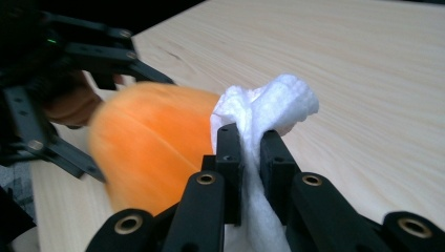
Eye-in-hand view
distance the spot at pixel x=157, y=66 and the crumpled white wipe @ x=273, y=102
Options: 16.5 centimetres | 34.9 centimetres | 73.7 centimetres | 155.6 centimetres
34.9 centimetres
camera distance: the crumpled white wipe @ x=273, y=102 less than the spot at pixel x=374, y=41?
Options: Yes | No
Yes
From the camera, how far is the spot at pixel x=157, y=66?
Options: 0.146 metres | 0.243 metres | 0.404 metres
0.404 metres
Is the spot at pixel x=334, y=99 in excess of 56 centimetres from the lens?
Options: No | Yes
No
